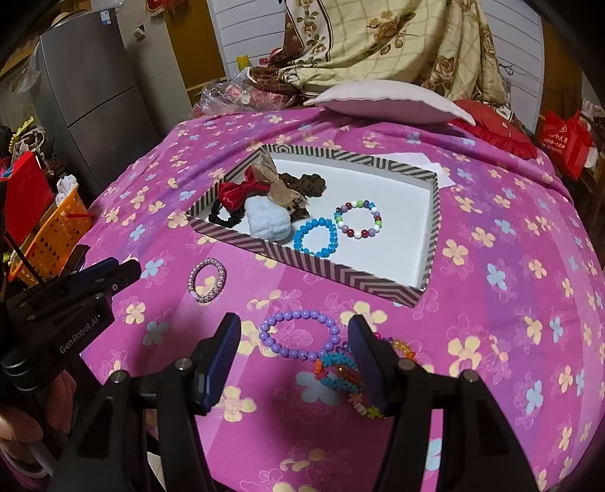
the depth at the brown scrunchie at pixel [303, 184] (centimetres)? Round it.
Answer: That's 33 centimetres.
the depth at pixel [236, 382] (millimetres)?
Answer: Maybe 198 millimetres.
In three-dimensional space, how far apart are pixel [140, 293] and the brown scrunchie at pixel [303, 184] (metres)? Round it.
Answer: The distance is about 0.29 metres.
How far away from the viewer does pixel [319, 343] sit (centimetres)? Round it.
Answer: The camera is 21 centimetres from pixel [319, 343].
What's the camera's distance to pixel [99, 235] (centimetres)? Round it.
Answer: It's 40 centimetres away.
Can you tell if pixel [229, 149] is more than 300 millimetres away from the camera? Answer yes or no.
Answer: yes
